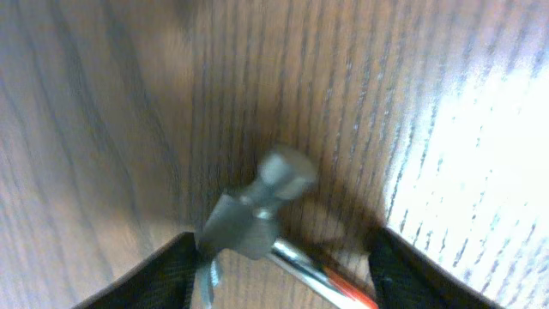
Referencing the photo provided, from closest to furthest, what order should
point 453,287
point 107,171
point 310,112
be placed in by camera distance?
point 453,287 < point 310,112 < point 107,171

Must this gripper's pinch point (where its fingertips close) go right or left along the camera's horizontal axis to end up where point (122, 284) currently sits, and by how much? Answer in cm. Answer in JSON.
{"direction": "left", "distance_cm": 3.3}

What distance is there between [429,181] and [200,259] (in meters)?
0.073

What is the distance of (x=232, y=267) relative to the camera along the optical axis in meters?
0.113

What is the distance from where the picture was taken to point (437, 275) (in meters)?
0.065

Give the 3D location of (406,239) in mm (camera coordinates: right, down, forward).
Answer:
(46, 29, 94)

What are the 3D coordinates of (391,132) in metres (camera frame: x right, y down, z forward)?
(0.036, -0.006, 0.083)

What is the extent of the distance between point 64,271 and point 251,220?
0.113m

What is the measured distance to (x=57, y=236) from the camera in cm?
12.7

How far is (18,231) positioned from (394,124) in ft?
0.557

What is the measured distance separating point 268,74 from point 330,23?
0.022 m

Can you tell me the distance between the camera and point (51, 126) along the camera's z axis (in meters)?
0.106

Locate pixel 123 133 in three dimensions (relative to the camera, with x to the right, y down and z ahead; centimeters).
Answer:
(-5.4, -0.7, 10.1)

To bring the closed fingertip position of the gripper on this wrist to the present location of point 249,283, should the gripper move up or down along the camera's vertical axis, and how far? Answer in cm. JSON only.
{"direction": "down", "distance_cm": 1.9}

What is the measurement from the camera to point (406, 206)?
0.296 ft

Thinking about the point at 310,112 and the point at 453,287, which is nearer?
the point at 453,287

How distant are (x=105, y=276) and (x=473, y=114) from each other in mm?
161

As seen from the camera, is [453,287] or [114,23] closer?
[453,287]

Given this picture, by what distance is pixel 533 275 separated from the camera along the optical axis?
9.0 centimetres

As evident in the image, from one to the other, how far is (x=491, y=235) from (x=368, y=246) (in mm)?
38

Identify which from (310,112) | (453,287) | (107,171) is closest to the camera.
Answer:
(453,287)

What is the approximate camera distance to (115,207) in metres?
0.114

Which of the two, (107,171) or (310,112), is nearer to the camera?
(310,112)

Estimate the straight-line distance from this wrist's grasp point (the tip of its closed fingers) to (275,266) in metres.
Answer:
0.017

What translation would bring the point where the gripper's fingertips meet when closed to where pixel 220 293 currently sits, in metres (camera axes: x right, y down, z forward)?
(-0.022, 0.026, 0.025)

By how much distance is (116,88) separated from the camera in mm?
96

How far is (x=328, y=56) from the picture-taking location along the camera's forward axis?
79 mm
